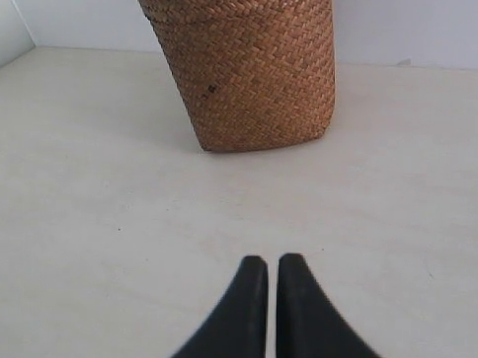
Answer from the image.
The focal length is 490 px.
Determine if the wicker basket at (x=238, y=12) is positioned left of the end effector. Format: JSON
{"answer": true}
Would the wicker basket remain out ahead of the end effector after it moves 0.3 m forward? Format: JSON
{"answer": true}
Find how much the wicker basket is above or below the end effector axis, per the wrist camera. Use metres. Round it. Format: JSON Count up as positive.
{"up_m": 0.04}
